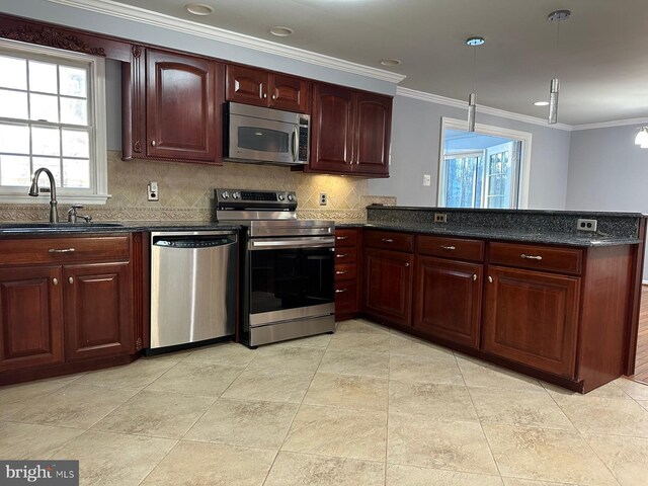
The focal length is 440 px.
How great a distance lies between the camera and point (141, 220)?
3.30 meters

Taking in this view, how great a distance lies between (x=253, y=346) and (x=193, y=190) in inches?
51.8

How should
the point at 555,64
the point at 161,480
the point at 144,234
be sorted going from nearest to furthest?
1. the point at 161,480
2. the point at 144,234
3. the point at 555,64

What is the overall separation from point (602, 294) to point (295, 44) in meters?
2.80

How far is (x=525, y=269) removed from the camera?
2703 mm

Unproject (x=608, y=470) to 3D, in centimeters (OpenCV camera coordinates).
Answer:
(115, 92, 180)

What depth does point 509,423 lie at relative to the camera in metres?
2.16

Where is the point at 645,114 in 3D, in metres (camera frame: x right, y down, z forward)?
(4.29, -1.71, 5.93)

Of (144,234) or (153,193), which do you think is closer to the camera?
(144,234)

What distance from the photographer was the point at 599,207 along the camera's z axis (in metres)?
6.56

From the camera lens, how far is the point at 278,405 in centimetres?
229

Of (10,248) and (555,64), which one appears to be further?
(555,64)

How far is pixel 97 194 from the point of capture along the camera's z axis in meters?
3.10

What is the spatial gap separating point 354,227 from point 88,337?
7.31ft

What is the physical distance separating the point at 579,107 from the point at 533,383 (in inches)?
171

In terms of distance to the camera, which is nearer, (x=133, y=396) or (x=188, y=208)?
(x=133, y=396)

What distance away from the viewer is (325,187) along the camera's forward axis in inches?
169

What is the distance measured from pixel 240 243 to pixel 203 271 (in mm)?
361

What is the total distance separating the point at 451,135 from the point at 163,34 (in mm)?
4852

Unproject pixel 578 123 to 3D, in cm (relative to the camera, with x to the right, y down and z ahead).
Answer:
(375, -177, 654)

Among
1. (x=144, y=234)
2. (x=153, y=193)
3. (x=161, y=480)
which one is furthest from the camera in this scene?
(x=153, y=193)

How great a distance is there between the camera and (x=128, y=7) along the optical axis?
288cm

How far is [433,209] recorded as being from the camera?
12.8ft
